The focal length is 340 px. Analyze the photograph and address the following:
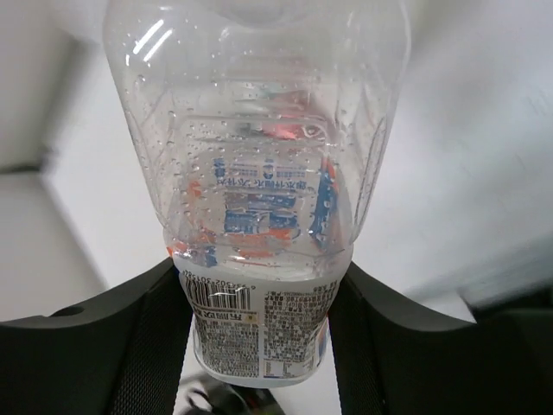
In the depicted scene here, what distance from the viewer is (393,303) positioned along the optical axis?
0.084m

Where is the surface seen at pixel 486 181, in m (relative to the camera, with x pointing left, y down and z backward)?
(-0.225, -0.033, -0.359)

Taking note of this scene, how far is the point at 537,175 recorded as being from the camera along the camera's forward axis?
13.16 inches

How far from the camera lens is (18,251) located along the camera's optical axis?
0.844 metres

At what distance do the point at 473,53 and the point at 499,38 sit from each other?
2.3 centimetres

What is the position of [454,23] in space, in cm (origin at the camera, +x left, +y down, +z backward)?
(-17.8, -18.8, -33.4)

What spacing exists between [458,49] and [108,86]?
23.42 inches

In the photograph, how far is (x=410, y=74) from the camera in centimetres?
36.8

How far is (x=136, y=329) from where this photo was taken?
8.1 cm

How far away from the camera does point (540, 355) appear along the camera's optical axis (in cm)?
3.1

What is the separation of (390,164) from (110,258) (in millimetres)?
707

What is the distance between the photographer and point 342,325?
10.8 centimetres

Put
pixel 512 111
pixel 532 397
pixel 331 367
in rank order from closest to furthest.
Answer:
1. pixel 532 397
2. pixel 512 111
3. pixel 331 367

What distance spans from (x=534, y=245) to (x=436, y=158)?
13.4cm

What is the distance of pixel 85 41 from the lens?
641 mm

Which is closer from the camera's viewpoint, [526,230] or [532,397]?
[532,397]

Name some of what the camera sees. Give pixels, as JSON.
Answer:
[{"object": "bluish-label bottle", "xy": [259, 216]}]

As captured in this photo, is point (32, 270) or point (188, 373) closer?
point (188, 373)
